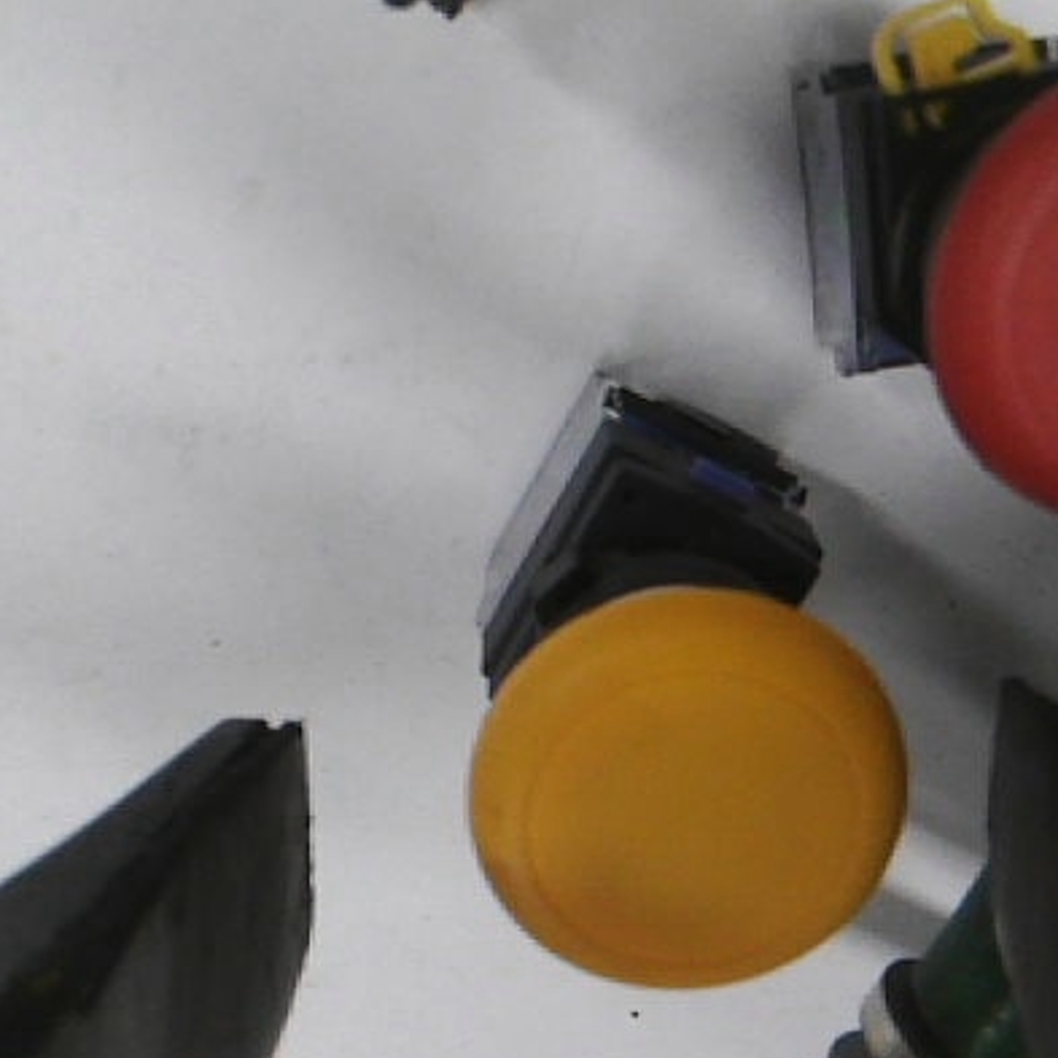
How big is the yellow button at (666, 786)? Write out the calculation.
True size ≈ 3.7 cm
Edges: (475, 774), (902, 802)
Apparent size = √((902 − 475)² + (802 − 774)²) = 428 px
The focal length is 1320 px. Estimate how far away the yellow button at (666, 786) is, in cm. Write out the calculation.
Distance from the camera = focal length × true size / apparent size = 1320 × 3.7 / 428 = 11.4 cm
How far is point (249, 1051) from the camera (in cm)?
10.3
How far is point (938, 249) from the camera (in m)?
0.10
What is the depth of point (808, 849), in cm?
11.5
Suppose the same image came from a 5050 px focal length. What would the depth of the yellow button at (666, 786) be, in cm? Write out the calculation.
Distance from the camera = focal length × true size / apparent size = 5050 × 3.7 / 428 = 43.7 cm
